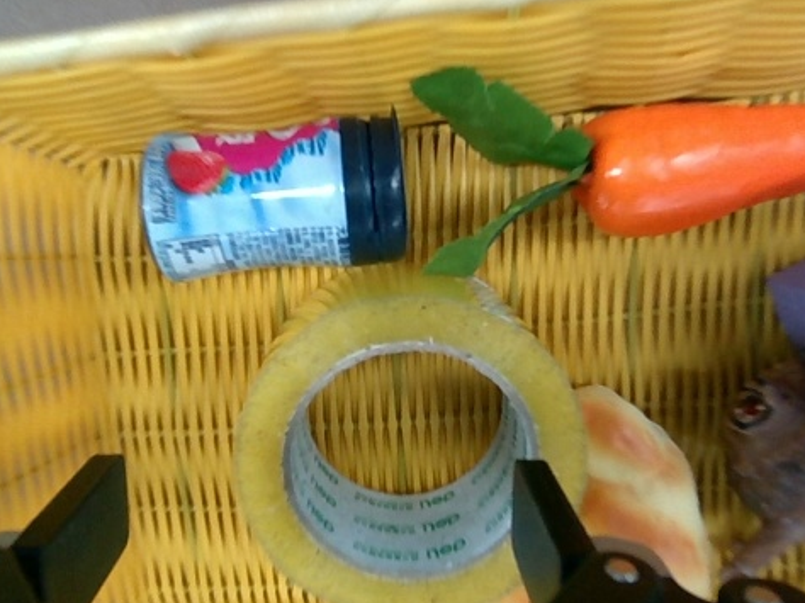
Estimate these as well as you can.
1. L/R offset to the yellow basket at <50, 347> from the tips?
4.1 in left
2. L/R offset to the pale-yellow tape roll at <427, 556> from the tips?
1.2 in right
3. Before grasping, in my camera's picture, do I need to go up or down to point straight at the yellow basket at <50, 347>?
up
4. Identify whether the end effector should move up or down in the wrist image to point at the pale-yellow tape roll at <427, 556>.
down
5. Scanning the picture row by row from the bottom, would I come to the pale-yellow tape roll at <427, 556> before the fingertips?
yes
